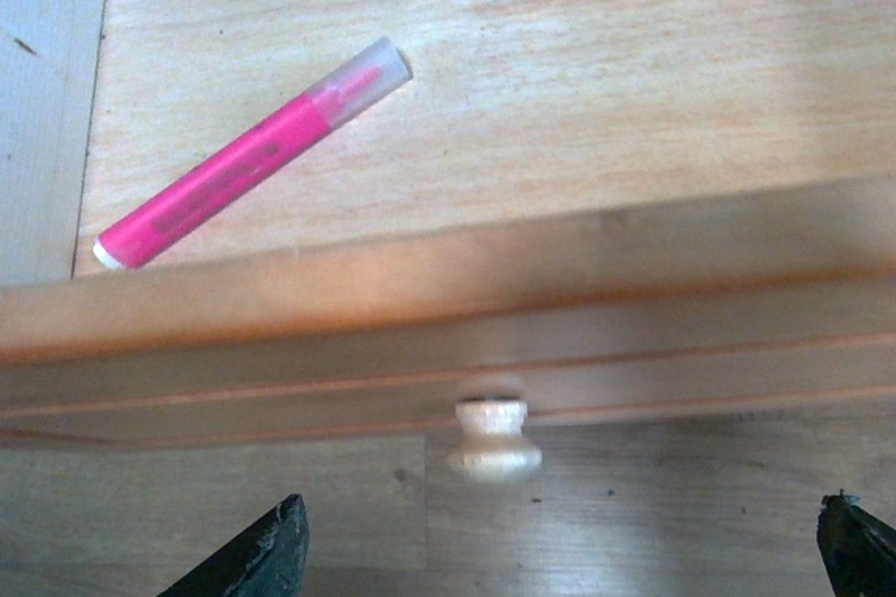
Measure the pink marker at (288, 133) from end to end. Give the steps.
Physical size ≈ 13.4 cm
Opposite edges: (102, 263), (401, 55)
Size in the image = √((401 − 102)² + (263 − 55)²) = 364 px
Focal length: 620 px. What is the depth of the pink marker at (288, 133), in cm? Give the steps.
Distance from the camera = focal length × physical size / size in the image = 620 × 13.4 / 364 = 22.8 cm
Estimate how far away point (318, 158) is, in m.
0.225
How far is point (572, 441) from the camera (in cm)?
48.5
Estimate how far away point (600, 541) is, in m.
0.466
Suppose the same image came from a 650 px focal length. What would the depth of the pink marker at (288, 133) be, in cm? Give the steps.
Distance from the camera = focal length × physical size / size in the image = 650 × 13.4 / 364 = 23.9 cm
